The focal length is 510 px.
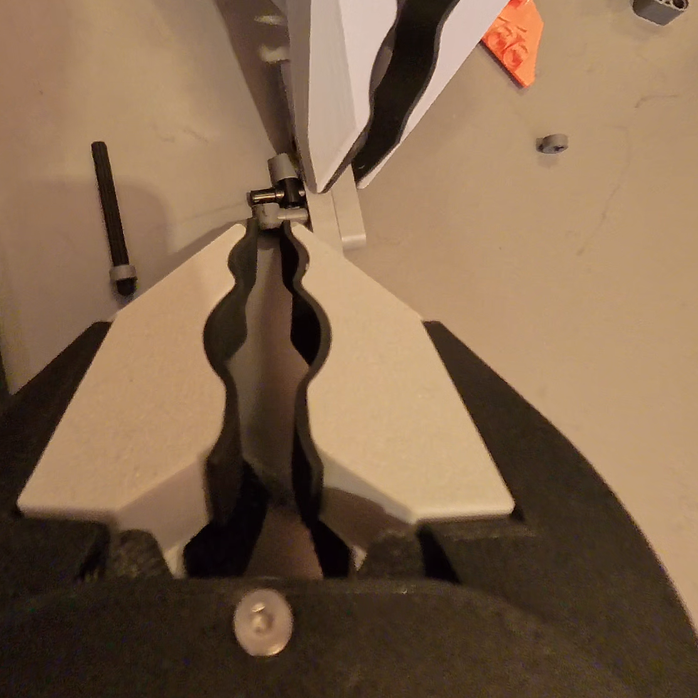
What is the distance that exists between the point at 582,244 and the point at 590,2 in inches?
3.67

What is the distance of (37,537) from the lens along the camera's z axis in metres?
0.059

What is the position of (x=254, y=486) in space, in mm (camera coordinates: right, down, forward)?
(-29, 38, 149)

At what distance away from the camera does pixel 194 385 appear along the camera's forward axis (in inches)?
3.11

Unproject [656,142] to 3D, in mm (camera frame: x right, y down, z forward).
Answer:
(106, -76, 192)

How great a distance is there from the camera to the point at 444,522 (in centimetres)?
7.0

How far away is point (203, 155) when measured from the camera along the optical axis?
146 mm

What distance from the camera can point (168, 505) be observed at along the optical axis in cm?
6.7

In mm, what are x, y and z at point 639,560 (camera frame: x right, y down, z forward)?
(32, 23, 70)

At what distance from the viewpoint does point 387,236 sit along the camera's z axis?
0.534ft

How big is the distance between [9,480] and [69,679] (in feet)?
0.092

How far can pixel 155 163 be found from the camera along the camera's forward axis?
0.142 metres

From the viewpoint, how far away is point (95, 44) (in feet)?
0.446

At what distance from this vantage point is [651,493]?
185mm
